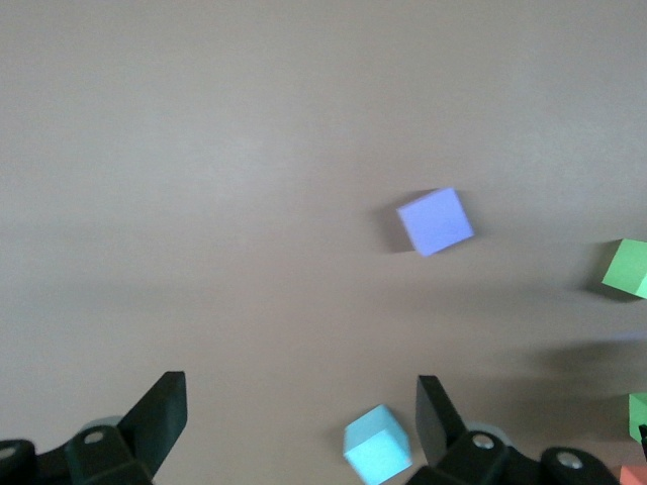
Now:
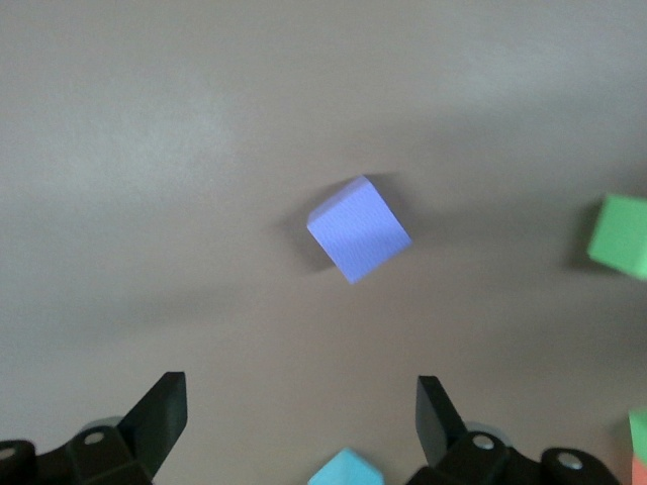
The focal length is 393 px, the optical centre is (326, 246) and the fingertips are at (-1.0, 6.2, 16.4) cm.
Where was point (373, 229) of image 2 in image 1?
[447, 221]
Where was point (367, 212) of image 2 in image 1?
[445, 208]
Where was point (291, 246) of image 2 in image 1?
[377, 229]
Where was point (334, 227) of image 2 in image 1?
[418, 215]
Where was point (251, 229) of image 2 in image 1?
[351, 212]
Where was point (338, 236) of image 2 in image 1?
[420, 222]
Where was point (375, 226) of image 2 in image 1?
[450, 219]
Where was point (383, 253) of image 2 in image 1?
[451, 239]
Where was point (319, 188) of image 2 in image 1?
[407, 192]
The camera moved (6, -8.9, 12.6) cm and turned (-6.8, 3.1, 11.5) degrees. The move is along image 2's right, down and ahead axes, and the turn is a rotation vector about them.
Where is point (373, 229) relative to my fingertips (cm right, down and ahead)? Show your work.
Match in image 1: (447, 221)
Lens distortion: small
Without the rotation = (447, 221) rotated by (6.8, -3.1, -11.5) degrees = (414, 153)
Shift in y = 153 - 229 = -76 px
Pixels from centre = 153 - 246 = -93 px
Depth = (focal length * move down - pixels from centre * move ahead) / shift = (393 * (-8.9) - (-93) * 12.6) / (-76) = (-3497.7 - (-1171.8)) / (-76) = -2325.9 / (-76) = 30.6 cm
Right of the camera = (x - centre x) * depth / focal length = (373 - 326) * 30.6 / 393 = 3.7 cm
Down from the camera = (y - centre y) * depth / focal length = (229 - 246) * 30.6 / 393 = -1.3 cm
From the fingertips = (right, down, depth) - fingertips = (3.7, -1.3, 30.6) - (-1.0, 6.2, 16.4) = (4.7, -7.5, 14.2) cm
Would the fingertips close on that exact spot? no
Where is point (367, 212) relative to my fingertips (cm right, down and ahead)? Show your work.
Match in image 1: (445, 208)
Lens distortion: small
Without the rotation = (445, 208) rotated by (6.8, -3.1, -11.5) degrees = (410, 140)
Shift in y = 140 - 212 = -72 px
Pixels from centre = 140 - 246 = -106 px
Depth = (focal length * move down - pixels from centre * move ahead) / shift = (393 * (-8.9) - (-106) * 12.6) / (-72) = (-3497.7 - (-1335.6)) / (-72) = -2162.1 / (-72) = 30.0 cm
Right of the camera = (x - centre x) * depth / focal length = (367 - 326) * 30.0 / 393 = 3.1 cm
Down from the camera = (y - centre y) * depth / focal length = (212 - 246) * 30.0 / 393 = -2.6 cm
From the fingertips = (right, down, depth) - fingertips = (3.1, -2.6, 30.0) - (-1.0, 6.2, 16.4) = (4.1, -8.8, 13.6) cm
Would the fingertips close on that exact spot? no
